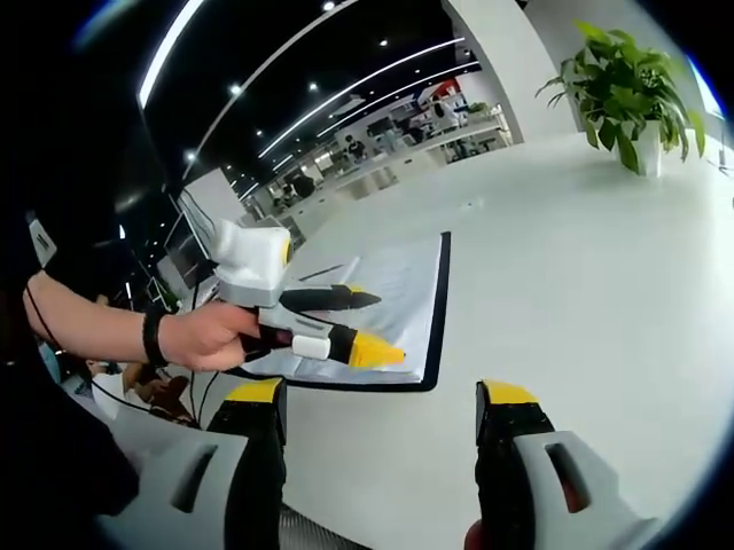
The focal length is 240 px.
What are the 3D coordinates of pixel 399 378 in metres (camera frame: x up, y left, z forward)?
(-0.098, -0.023, 0.226)

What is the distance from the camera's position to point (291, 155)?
4.684 m

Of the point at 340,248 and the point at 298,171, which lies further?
the point at 298,171

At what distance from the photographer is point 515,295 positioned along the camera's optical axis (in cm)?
24.3

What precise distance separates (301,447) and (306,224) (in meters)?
3.015

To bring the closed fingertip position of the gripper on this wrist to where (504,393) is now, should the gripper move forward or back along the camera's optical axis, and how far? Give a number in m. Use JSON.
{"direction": "back", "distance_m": 0.054}

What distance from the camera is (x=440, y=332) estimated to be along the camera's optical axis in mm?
260

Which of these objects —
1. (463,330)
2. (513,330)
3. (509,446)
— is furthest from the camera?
(463,330)

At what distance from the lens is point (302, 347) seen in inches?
7.52

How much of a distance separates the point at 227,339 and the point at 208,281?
0.617 m

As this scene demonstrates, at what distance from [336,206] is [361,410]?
276.1cm

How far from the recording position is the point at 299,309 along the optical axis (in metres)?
0.264

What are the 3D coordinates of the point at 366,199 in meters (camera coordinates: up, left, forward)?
(0.389, 0.046, 1.126)

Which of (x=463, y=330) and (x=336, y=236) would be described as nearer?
(x=463, y=330)

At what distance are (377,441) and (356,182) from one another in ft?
10.551

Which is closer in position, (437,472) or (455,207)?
(437,472)

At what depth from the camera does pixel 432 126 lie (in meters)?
3.882

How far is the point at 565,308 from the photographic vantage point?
190mm

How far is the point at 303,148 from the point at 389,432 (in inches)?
226.14

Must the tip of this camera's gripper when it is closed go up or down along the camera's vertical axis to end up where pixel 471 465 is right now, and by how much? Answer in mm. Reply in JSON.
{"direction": "down", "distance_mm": 76}

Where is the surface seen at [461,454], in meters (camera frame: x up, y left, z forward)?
(-0.134, -0.066, 0.142)

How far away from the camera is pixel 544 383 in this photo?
0.495 ft

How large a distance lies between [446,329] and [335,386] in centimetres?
14.7

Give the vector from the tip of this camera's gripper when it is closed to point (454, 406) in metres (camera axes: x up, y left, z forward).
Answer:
(-0.047, -0.064, 0.056)

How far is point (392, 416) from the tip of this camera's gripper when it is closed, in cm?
10.2

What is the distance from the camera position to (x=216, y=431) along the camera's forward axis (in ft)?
0.162

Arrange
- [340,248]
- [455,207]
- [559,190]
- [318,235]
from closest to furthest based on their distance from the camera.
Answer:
[559,190], [455,207], [340,248], [318,235]
